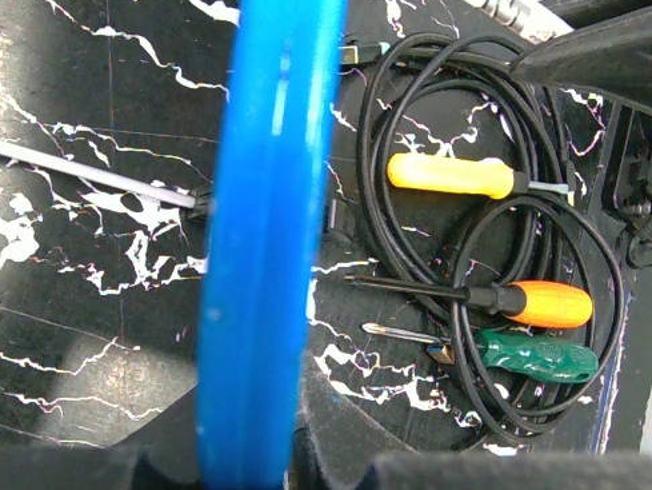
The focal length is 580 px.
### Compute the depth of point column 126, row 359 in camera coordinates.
Approx. 0.221 m

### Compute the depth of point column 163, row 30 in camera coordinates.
Approx. 0.241 m

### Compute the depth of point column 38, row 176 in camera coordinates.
Approx. 0.207 m

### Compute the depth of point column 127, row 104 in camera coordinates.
Approx. 0.229 m

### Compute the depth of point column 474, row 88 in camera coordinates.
Approx. 0.347 m

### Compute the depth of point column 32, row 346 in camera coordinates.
Approx. 0.201 m

